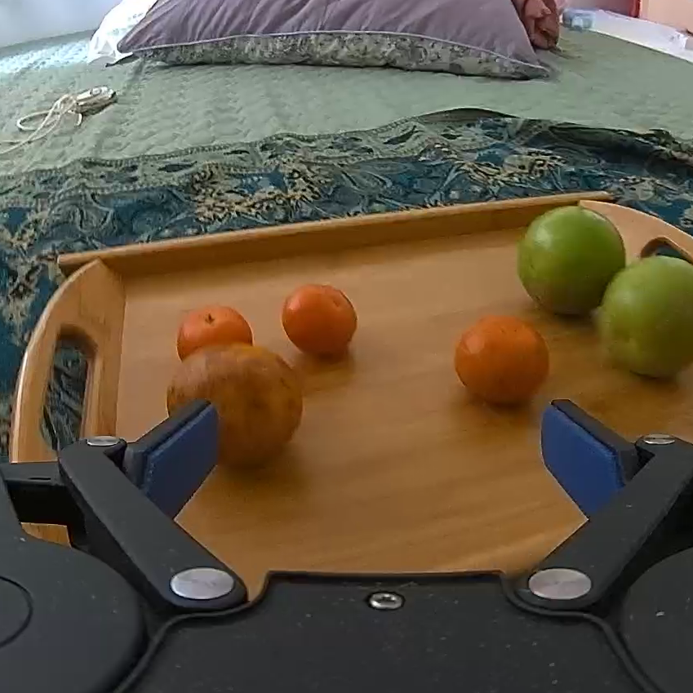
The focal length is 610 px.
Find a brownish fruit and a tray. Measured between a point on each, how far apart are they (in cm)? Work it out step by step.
Brownish fruit: at (237, 403), depth ≈ 20.1 cm
Tray: at (388, 505), depth ≈ 21.3 cm
Offset across the image ≈ 6.7 cm
Depth offset = 21.3 − 20.1 = 1.2 cm
Distance = √(offset across the image² + depth offset²) = √(6.7² + 1.2²) = 6.8 cm
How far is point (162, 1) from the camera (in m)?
0.887
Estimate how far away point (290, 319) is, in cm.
27.3
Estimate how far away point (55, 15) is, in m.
1.323
